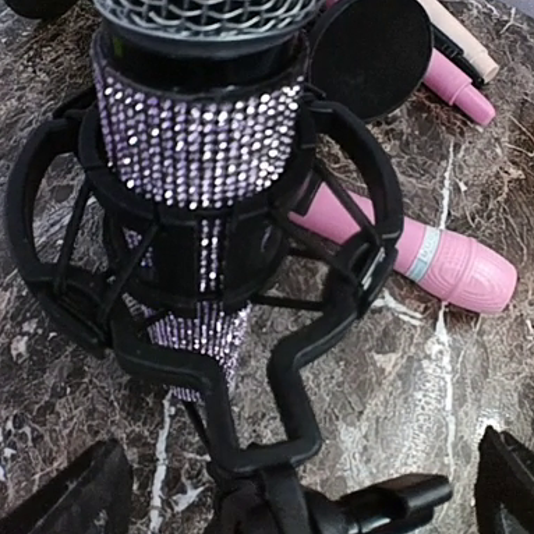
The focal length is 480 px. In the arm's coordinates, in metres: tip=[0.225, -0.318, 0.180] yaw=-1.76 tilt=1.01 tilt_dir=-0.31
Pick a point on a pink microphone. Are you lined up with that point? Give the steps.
Pink microphone: pixel (460, 271)
Spot straight below the gripper: (303, 467)
Error right in the picture ≈ 0.123 m
Error up in the picture ≈ 0.117 m
Picture right, in the arm's axes = (cos(yaw), sin(yaw)) = (cos(-1.76), sin(-1.76)) = (-0.188, -0.982)
Picture up, in the arm's axes = (-sin(yaw), cos(yaw)) = (0.982, -0.188)
Move = error right · picture right + error up · picture up = 0.123 · (-0.188, -0.982) + 0.117 · (0.982, -0.188) = (0.092, -0.143) m
New position = tip + move = (0.225, -0.318) + (0.092, -0.143) = (0.317, -0.461) m
Distance to move = √(0.092² + (-0.143)²) = 0.170 m
Lined up (within 0.02 m)? 0.170 ≥ 0.02, so no
